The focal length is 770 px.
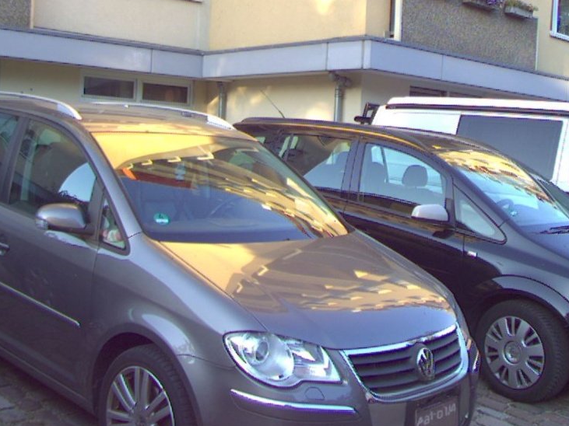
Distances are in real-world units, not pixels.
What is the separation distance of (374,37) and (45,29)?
17.0 feet

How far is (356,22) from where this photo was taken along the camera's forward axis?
1234 centimetres

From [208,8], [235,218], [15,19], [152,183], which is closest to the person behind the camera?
[235,218]

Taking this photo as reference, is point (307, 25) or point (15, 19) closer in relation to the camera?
point (15, 19)

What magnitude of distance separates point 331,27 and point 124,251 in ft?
32.3

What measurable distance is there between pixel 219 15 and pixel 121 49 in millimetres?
2547

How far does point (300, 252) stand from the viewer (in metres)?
3.59

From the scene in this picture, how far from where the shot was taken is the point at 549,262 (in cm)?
497

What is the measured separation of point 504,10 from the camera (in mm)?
14405

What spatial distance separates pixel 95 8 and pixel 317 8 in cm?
389

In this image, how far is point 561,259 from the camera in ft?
16.0

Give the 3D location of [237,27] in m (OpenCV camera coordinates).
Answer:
(-0.89, -3.37, 14.41)

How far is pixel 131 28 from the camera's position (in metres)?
13.8

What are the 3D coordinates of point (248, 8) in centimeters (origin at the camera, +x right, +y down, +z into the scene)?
(-68, -366, 1420)

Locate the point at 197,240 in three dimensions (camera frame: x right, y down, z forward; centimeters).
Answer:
(-40, 12, 350)

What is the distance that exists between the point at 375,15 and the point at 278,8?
2.07 metres

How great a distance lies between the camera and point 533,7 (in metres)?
14.8

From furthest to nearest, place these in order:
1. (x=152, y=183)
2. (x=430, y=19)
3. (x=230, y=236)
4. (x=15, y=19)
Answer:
(x=430, y=19)
(x=15, y=19)
(x=152, y=183)
(x=230, y=236)

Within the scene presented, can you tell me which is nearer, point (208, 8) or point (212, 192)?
point (212, 192)

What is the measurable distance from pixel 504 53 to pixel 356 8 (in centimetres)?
363

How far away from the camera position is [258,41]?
46.0ft

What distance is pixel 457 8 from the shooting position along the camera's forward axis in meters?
13.3

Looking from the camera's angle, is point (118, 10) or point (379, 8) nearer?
point (379, 8)
